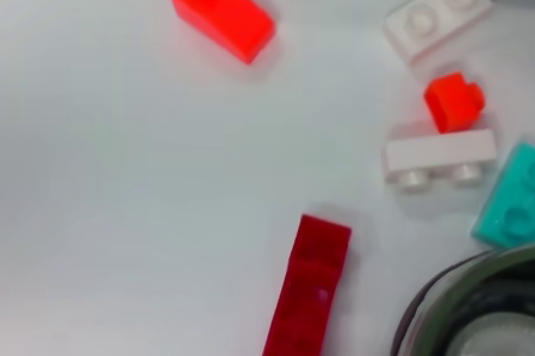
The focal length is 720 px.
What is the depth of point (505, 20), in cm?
24.4
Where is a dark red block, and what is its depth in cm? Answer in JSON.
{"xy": [305, 318], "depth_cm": 21.6}
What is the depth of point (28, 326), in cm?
23.0
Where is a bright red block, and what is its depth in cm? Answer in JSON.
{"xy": [224, 10], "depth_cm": 24.2}
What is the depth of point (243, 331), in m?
0.22
